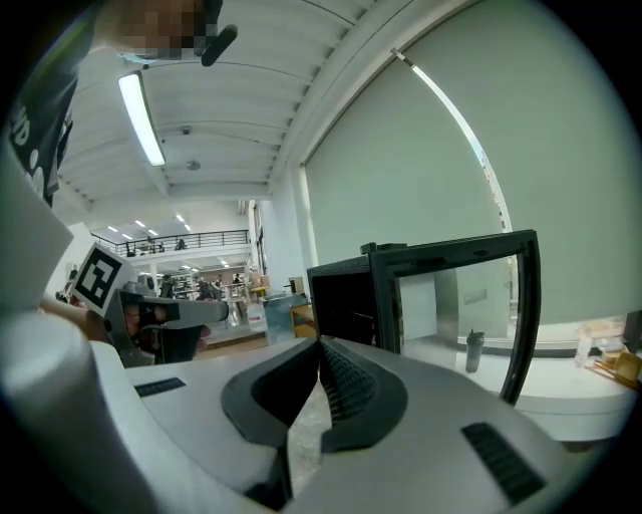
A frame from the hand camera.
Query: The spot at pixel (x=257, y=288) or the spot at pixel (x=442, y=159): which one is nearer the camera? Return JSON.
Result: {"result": "spot at pixel (x=442, y=159)"}
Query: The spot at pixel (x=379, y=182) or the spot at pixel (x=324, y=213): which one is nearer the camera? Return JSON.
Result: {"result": "spot at pixel (x=379, y=182)"}
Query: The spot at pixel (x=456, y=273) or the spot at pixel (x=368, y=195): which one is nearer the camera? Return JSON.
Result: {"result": "spot at pixel (x=456, y=273)"}
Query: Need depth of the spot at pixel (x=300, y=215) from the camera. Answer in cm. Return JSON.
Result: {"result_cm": 195.1}
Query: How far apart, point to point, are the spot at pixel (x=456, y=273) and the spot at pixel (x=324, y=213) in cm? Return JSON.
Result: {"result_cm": 163.5}
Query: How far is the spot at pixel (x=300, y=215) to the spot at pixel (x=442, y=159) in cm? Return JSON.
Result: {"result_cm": 163.7}
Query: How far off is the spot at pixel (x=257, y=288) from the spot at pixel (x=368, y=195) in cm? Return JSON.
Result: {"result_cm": 340.8}
